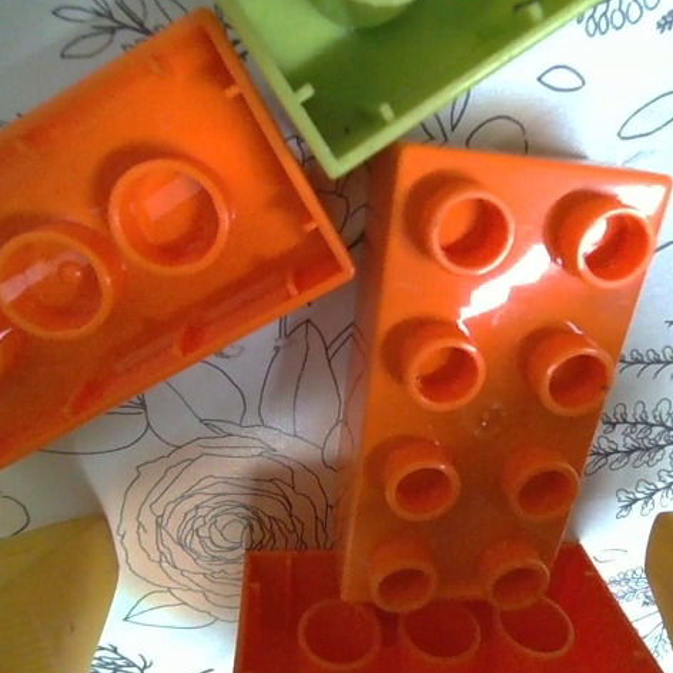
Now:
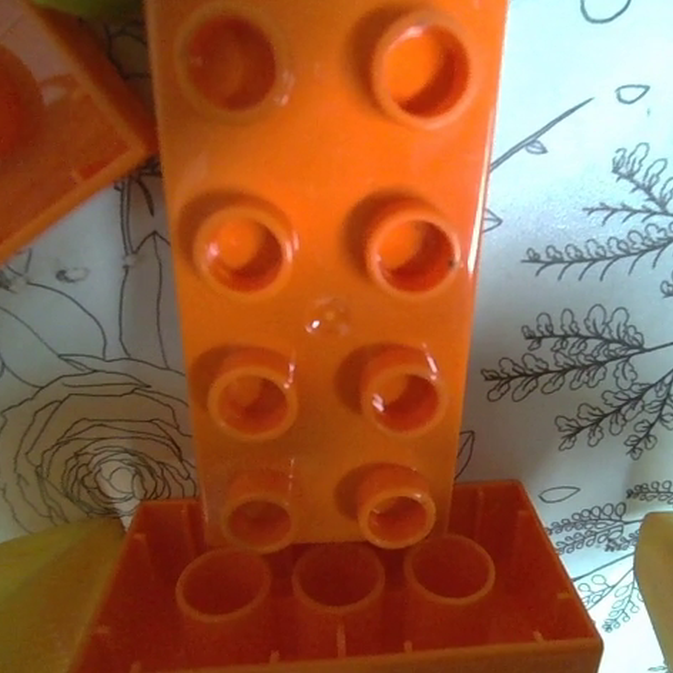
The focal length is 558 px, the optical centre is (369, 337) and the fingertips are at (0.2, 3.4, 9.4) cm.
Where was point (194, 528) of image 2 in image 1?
[296, 577]
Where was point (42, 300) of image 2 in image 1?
[196, 371]
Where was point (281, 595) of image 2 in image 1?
[387, 644]
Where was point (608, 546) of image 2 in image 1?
[644, 602]
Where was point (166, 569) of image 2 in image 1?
[279, 616]
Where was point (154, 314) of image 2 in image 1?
[293, 389]
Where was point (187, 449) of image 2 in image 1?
[299, 506]
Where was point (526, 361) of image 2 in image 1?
[600, 442]
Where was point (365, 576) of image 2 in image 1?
[464, 630]
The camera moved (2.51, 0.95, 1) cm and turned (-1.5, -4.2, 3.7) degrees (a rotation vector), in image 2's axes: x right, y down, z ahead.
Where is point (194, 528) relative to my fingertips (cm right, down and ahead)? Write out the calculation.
In image 1: (296, 577)
Lens distortion: small
Corrected for the turn = (296, 577) rotated by (1.5, 4.2, -3.7) degrees = (353, 561)
Shift in x = 353 - 194 = 159 px
Pixels from centre = 353 - 369 = -16 px
Depth = (focal length * move right - pixels from centre * move ahead) / shift = (558 * 2.51 - (-16) * 1) / 159 = (1400.58 - (-16)) / 159 = 1416.58 / 159 = 8.9 cm
Right of the camera = (x - centre x) * depth / focal length = (194 - 369) * 8.9 / 558 = -2.8 cm
Down from the camera = (y - centre y) * depth / focal length = (528 - 337) * 8.9 / 558 = 3.0 cm
Offset = (right, down, depth) - fingertips = (-2.8, 3.0, 8.9) - (0.2, 3.4, 9.4) = (-3.0, -0.4, -0.5) cm
Between the fingers? maybe
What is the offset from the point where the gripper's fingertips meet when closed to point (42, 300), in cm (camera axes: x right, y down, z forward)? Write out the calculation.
In image 1: (196, 371)
Lens distortion: small
Corrected for the turn = (196, 371) rotated by (1.5, 4.2, -3.7) degrees = (242, 365)
Shift in x = 242 - 42 = 200 px
Pixels from centre = 242 - 369 = -127 px
Depth = (focal length * move right - pixels from centre * move ahead) / shift = (558 * 2.51 - (-127) * 1) / 200 = (1400.58 - (-127)) / 200 = 1527.58 / 200 = 7.6 cm
Right of the camera = (x - centre x) * depth / focal length = (42 - 369) * 7.6 / 558 = -4.5 cm
Down from the camera = (y - centre y) * depth / focal length = (300 - 337) * 7.6 / 558 = -0.5 cm
Offset = (right, down, depth) - fingertips = (-4.5, -0.5, 7.6) - (0.2, 3.4, 9.4) = (-4.7, -3.9, -1.8) cm
Between the fingers? no
